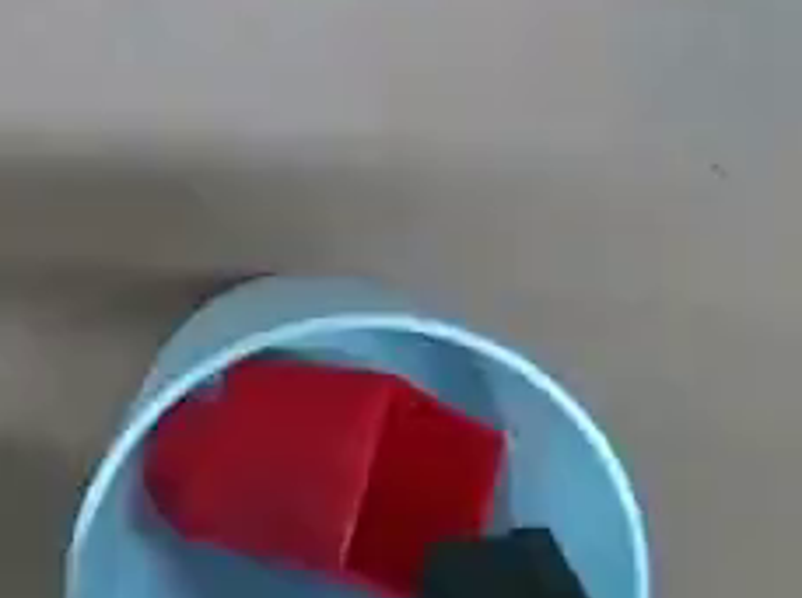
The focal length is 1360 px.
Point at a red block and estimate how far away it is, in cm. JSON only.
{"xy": [295, 463], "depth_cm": 20.8}
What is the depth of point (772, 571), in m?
0.265
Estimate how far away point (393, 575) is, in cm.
20.4
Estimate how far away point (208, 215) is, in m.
0.251
